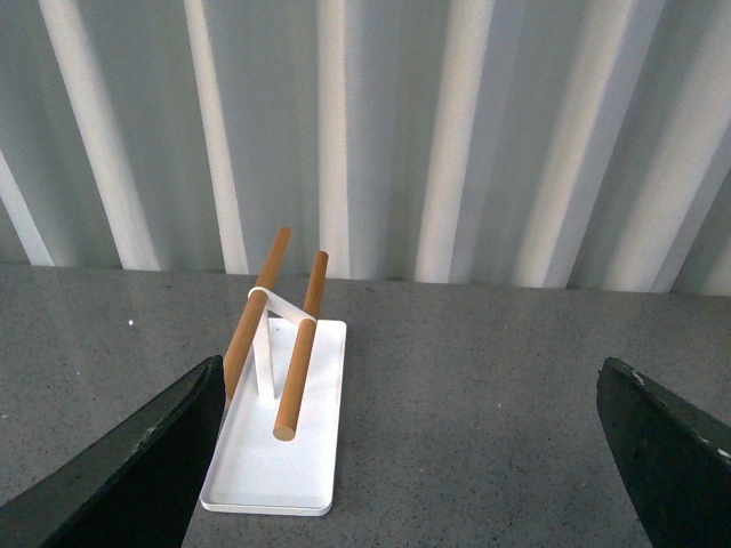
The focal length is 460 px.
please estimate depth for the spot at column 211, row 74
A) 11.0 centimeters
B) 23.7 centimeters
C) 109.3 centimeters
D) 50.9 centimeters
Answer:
D
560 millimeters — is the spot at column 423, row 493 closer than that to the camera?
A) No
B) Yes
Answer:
B
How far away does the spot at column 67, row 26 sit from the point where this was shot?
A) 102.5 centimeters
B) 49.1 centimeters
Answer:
B
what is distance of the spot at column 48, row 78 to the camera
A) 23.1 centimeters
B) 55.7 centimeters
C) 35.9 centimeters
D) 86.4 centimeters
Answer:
B
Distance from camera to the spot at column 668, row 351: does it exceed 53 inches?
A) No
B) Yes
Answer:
A
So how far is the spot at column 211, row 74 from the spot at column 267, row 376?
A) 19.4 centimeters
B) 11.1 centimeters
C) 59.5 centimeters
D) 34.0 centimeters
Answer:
D
